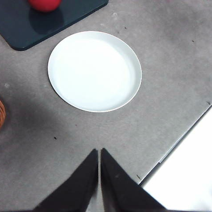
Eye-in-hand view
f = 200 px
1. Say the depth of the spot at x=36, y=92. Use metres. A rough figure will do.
0.38 metres.
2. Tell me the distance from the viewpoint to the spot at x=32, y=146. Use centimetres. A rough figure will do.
34 centimetres.
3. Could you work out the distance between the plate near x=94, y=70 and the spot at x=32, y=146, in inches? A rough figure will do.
8 inches.
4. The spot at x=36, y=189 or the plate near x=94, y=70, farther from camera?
The plate near x=94, y=70.
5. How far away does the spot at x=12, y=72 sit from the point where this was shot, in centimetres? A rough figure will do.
39 centimetres.
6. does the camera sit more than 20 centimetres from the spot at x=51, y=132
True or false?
True.
